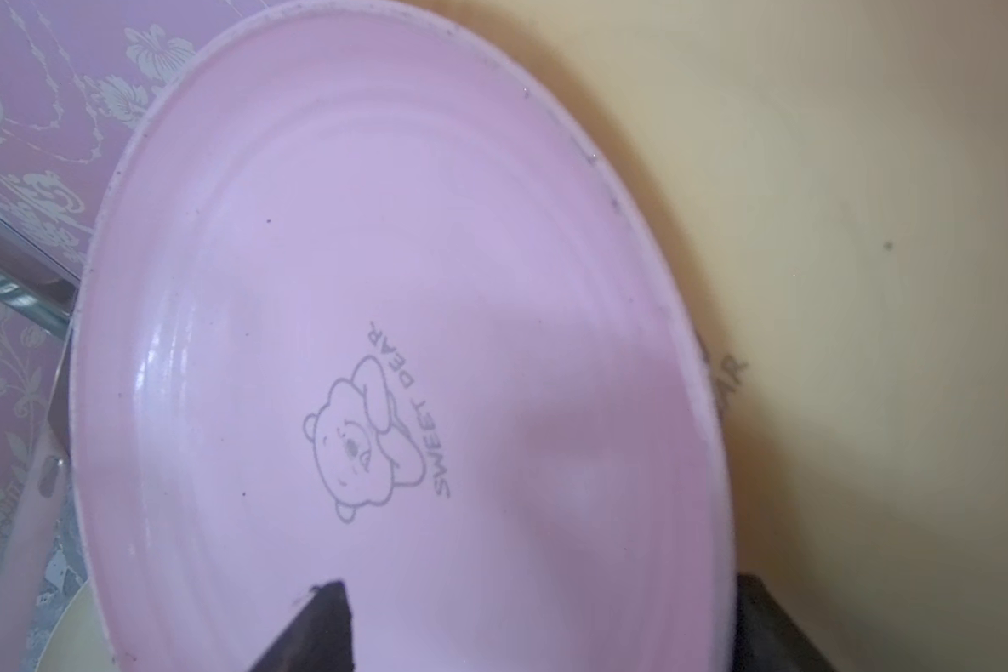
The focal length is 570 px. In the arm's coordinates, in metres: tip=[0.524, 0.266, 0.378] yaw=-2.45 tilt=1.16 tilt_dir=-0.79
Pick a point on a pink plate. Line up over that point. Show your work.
Pink plate: pixel (390, 390)
Where the gripper would land: (555, 641)
Offset right in the picture ≈ -0.037 m
Offset up in the picture ≈ 0.050 m
Picture right, in the arm's axes = (cos(yaw), sin(yaw)) = (cos(-2.45), sin(-2.45)) = (-0.770, -0.638)
Picture up, in the arm's axes = (-sin(yaw), cos(yaw)) = (0.638, -0.770)
Move = offset right × picture right + offset up × picture up = -0.037 × (-0.770, -0.638) + 0.050 × (0.638, -0.770) = (0.060, -0.015) m
Target = tip + move = (0.524, 0.266) + (0.060, -0.015) = (0.584, 0.251) m
Distance to move = √(0.060² + (-0.015)²) = 0.062 m
Already lined up (within 0.02 m)? 0.062 ≥ 0.02, so no
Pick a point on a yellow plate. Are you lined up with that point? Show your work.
Yellow plate: pixel (940, 43)
Where the gripper would land: (555, 641)
Offset right in the picture ≈ 0.065 m
Offset up in the picture ≈ 0.046 m
Picture right, in the arm's axes = (cos(yaw), sin(yaw)) = (cos(-2.45), sin(-2.45)) = (-0.770, -0.638)
Picture up, in the arm's axes = (-sin(yaw), cos(yaw)) = (0.638, -0.770)
Move = offset right × picture right + offset up × picture up = 0.065 × (-0.770, -0.638) + 0.046 × (0.638, -0.770) = (-0.021, -0.077) m
Target = tip + move = (0.524, 0.266) + (-0.021, -0.077) = (0.503, 0.189) m
Distance to move = √((-0.021)² + (-0.077)²) = 0.080 m
Lined up (within 0.02 m)? 0.080 ≥ 0.02, so no
